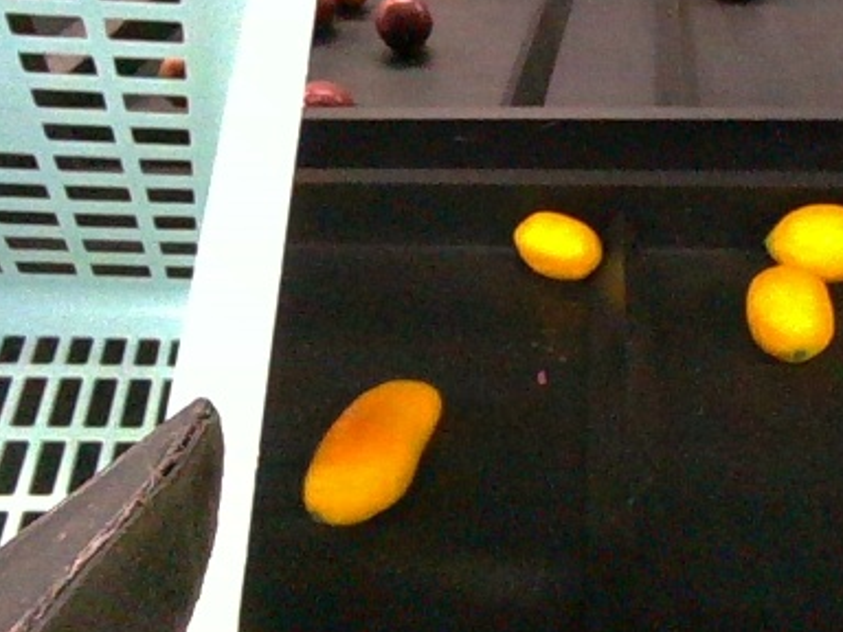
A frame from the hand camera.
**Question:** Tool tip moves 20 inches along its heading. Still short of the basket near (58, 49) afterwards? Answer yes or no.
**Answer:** no

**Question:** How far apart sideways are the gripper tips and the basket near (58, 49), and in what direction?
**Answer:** It's 6.2 inches to the left.

